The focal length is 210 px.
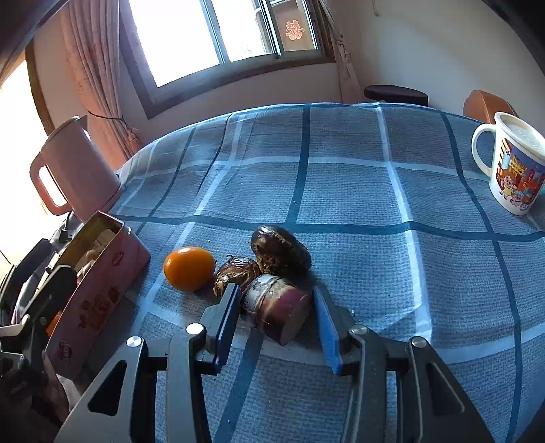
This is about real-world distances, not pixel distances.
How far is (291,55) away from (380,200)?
183.3 centimetres

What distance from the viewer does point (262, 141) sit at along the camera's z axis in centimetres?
26.6

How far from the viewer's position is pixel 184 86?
0.914m

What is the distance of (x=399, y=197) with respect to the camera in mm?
169

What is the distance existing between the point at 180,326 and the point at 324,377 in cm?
10.6

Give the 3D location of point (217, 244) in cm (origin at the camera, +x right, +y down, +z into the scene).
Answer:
(-5.2, 0.9, 18.5)

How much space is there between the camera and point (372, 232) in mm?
155

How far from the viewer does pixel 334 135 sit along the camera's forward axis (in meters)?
0.238

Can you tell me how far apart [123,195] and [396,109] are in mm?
500

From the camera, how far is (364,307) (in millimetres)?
118

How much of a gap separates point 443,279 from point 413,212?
6.8 centimetres

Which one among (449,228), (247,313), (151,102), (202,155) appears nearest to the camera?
(247,313)

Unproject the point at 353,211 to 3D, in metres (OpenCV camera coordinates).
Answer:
(0.069, -0.021, 0.175)

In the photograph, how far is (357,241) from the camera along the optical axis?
15.3 cm

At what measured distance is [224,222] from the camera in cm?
20.4

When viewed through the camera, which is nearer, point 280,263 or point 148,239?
point 280,263

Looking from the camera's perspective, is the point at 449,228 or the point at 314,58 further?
the point at 314,58
